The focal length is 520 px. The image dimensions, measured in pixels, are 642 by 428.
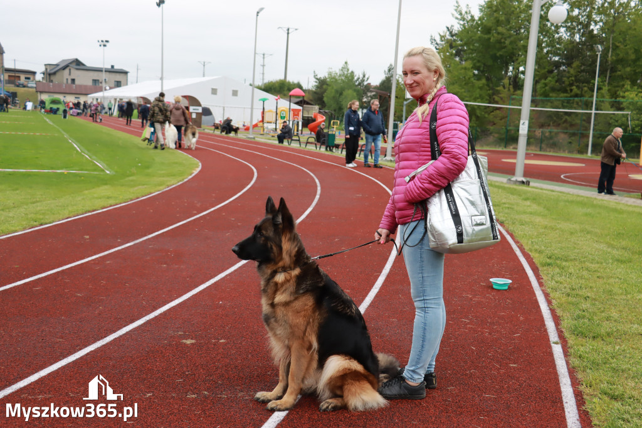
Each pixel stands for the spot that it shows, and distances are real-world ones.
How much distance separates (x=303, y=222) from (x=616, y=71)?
49.0m

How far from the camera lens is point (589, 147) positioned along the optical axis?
38.1 meters

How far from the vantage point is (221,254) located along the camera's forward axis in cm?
777

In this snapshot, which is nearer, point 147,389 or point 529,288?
point 147,389

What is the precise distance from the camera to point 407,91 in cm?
349

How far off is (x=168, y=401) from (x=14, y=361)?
1531 mm

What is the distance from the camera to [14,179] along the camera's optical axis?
1440cm

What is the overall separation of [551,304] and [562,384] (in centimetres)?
204

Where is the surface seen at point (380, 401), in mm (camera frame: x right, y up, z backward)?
(406, -1285, -3562)

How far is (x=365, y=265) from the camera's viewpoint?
7.44 metres

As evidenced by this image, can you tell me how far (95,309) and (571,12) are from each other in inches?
2238

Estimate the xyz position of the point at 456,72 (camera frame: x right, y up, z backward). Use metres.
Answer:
(13.26, 13.87, -51.06)

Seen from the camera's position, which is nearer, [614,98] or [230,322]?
[230,322]

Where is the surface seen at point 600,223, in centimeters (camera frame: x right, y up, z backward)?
(576, -20, -1070)

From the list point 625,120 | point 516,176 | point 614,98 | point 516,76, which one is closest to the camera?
point 516,176

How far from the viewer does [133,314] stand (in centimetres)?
538

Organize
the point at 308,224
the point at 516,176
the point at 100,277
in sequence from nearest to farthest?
the point at 100,277
the point at 308,224
the point at 516,176

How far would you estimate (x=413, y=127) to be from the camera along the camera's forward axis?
337cm

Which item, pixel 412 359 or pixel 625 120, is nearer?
pixel 412 359

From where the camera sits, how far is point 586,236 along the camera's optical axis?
373 inches

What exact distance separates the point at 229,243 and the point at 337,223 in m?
2.55

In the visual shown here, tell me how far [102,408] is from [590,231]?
9240 mm

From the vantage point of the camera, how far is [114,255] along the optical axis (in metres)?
7.52
